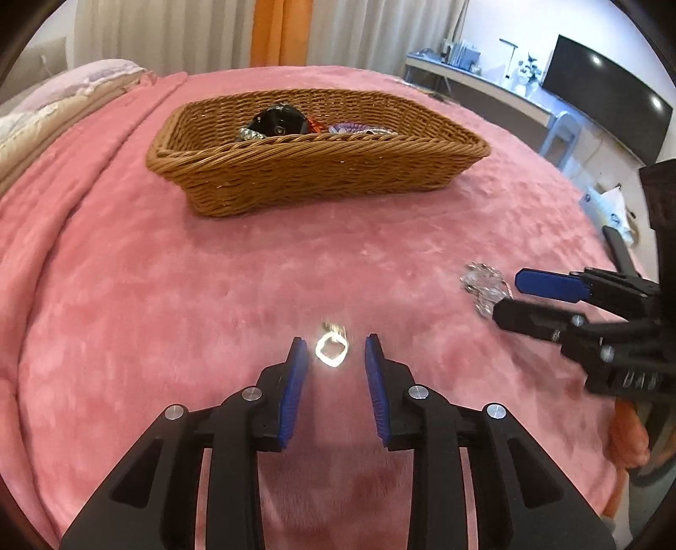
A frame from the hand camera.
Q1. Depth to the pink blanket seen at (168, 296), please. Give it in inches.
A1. 4.8in.

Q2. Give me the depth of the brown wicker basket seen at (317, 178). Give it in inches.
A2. 6.6in.

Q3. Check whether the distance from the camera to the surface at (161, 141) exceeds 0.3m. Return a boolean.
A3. False

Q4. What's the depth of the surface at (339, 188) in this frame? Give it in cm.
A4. 18.7cm.

